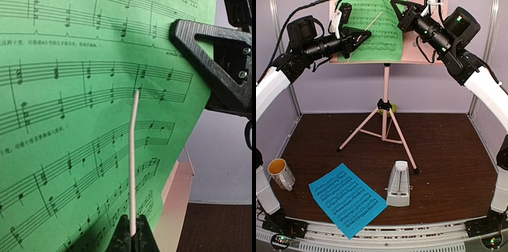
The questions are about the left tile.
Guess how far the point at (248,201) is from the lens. Approximately 25.2 inches.
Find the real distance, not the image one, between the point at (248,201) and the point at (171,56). Close to 34.0 inches.
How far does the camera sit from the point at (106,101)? Its depth is about 3.7 inches.
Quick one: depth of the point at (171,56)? Approximately 4.0 inches.
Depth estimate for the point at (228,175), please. Estimated at 27.6 inches.
